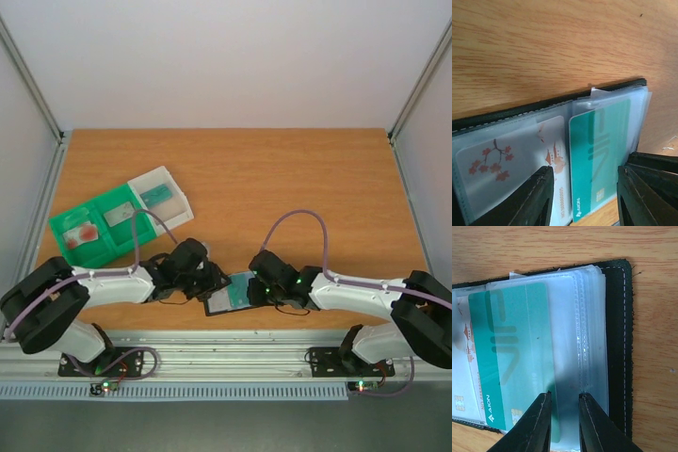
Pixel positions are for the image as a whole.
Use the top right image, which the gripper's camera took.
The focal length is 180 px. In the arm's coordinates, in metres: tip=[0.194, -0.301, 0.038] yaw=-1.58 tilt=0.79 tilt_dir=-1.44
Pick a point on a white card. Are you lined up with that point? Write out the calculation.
White card: pixel (505, 162)
Where the gripper would land if it went straight down: (560, 159)
Gap right in the image ≈ -0.030 m
Gap up in the image ≈ 0.012 m
Image right, in the arm's axes = (cos(yaw), sin(yaw)) = (cos(-1.58), sin(-1.58)) = (-0.009, -1.000)
Image up, in the arm's axes = (-sin(yaw), cos(yaw)) = (1.000, -0.009)
Move = gap right × image right + gap up × image up = -0.030 × (-0.009, -1.000) + 0.012 × (1.000, -0.009) = (0.012, 0.030) m
Target = tip + move = (0.194, -0.301) + (0.012, 0.030) = (0.206, -0.271) m
Distance to move = √(0.012² + 0.030²) = 0.032 m
Lined up (within 0.02 m)? 0.032 ≥ 0.02, so no
